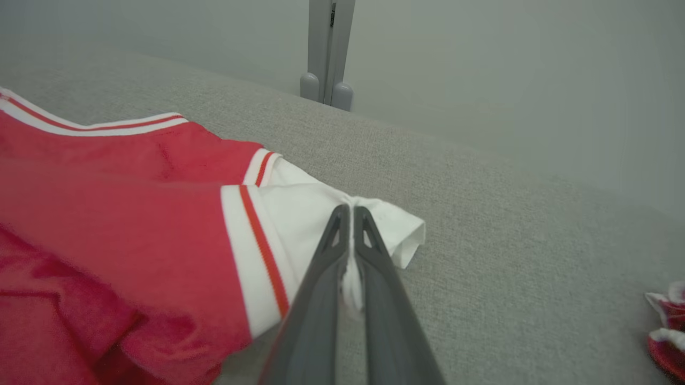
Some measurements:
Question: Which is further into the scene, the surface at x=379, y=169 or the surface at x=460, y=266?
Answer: surface at x=379, y=169

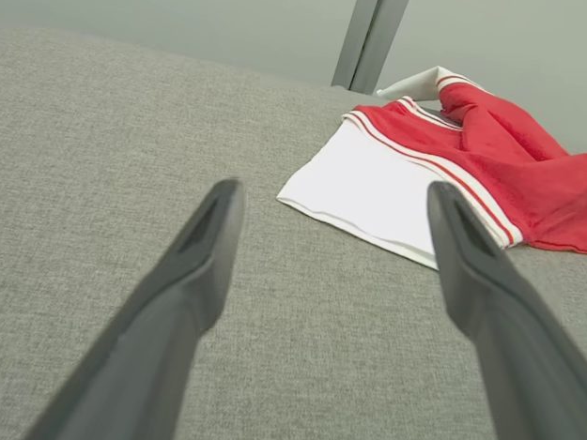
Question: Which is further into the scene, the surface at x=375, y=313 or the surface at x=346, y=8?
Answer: surface at x=346, y=8

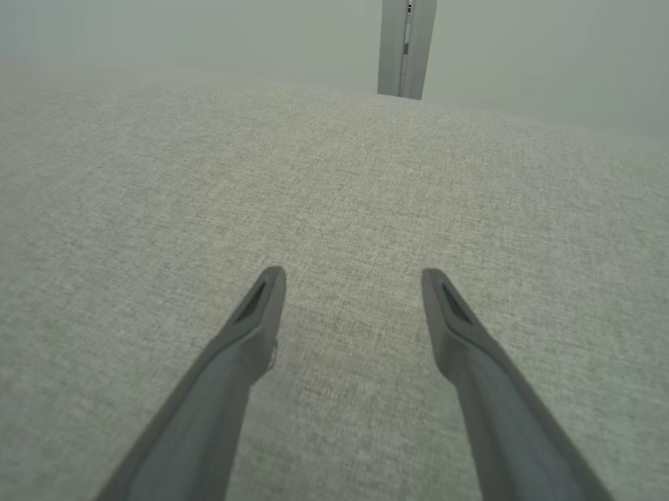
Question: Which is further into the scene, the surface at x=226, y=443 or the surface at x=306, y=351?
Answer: surface at x=306, y=351

